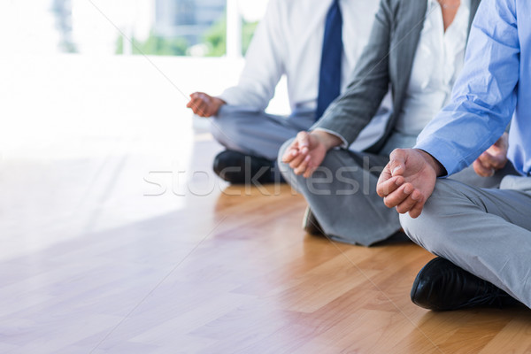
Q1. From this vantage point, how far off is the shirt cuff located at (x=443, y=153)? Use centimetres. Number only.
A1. 200.1

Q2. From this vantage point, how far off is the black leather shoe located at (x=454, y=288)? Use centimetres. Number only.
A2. 201.7

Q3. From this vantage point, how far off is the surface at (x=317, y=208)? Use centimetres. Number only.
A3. 262.6

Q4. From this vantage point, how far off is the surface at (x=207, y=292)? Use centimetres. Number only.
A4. 217.3

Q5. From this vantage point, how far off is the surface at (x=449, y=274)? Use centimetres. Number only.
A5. 201.6

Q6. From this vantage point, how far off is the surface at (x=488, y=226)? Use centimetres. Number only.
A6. 196.0

